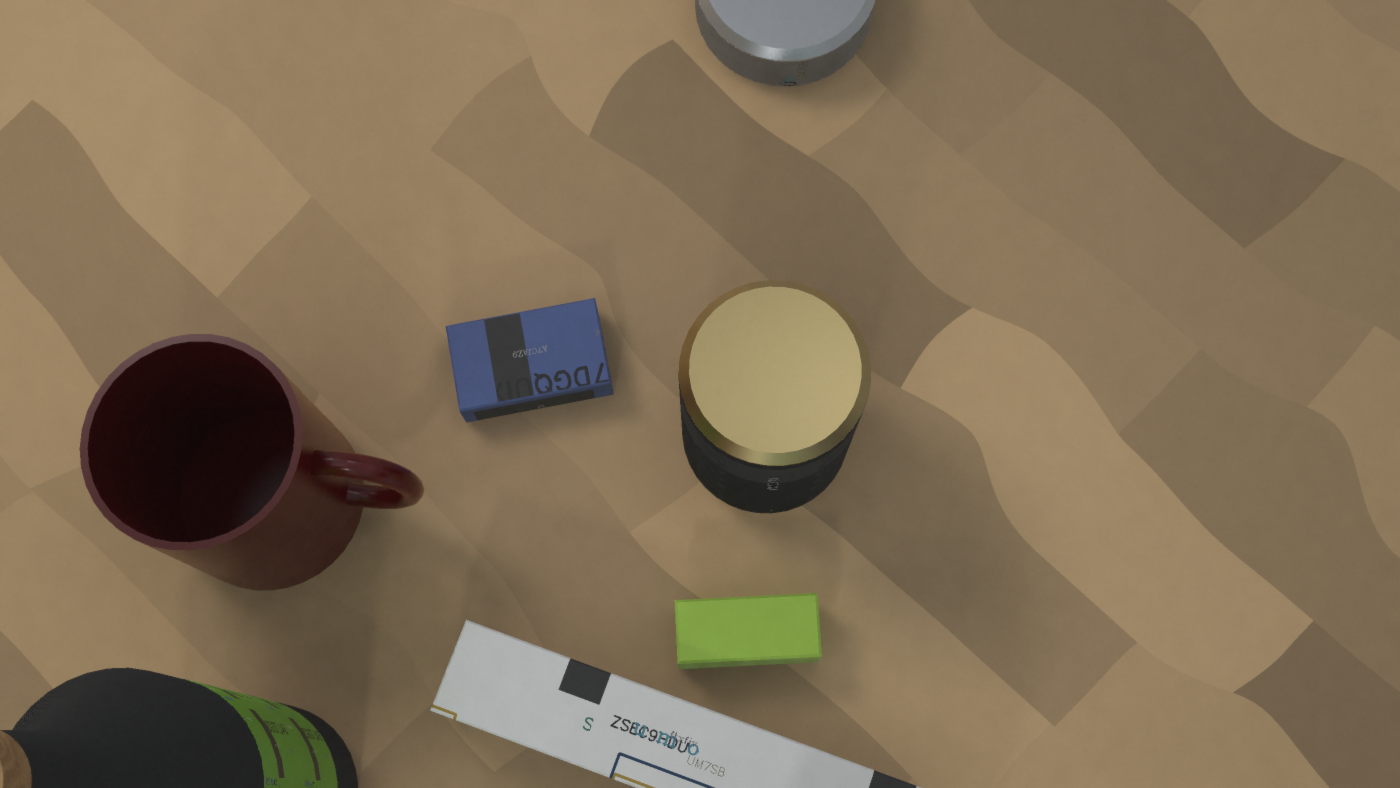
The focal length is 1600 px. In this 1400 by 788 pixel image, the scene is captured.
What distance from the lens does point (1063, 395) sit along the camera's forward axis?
723mm

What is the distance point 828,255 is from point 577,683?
0.23m

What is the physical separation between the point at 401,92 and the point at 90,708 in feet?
1.23

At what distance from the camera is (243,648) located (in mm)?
696

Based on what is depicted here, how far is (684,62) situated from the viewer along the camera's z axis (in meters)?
0.77

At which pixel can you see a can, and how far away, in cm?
(771,394), 61.0 cm

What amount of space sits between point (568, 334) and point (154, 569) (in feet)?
0.69

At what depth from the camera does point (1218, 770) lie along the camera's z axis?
68.2 cm

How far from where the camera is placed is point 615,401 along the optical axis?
723mm

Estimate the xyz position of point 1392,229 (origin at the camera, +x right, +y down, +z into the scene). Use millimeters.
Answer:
(320, -76, 742)

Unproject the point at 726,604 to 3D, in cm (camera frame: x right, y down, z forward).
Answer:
(1.1, 8.8, 67.2)

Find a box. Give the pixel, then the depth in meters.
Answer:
(529, 360), 0.705 meters

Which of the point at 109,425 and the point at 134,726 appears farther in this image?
the point at 109,425

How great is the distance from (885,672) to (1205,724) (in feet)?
0.45

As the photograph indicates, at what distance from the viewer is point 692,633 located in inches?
26.33

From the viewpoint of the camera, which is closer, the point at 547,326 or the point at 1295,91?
the point at 547,326

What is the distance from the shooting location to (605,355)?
27.79 inches

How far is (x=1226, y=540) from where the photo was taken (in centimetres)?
70.6

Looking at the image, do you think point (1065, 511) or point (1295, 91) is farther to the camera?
point (1295, 91)
